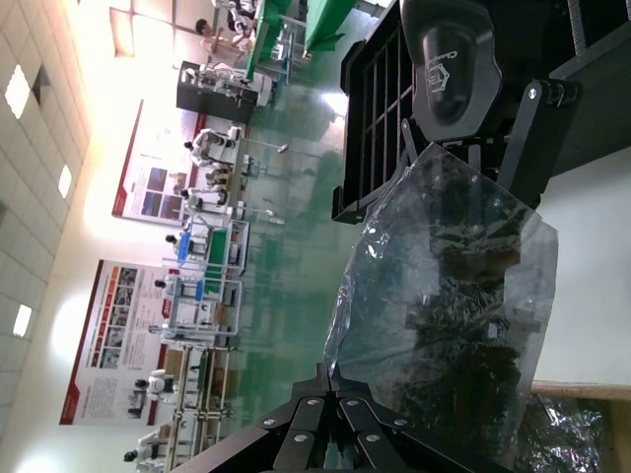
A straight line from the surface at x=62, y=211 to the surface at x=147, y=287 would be 6.6 ft long.
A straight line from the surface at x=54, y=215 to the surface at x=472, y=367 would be 25.6 ft long.
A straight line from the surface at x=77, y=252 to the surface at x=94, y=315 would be 4.0 ft long.
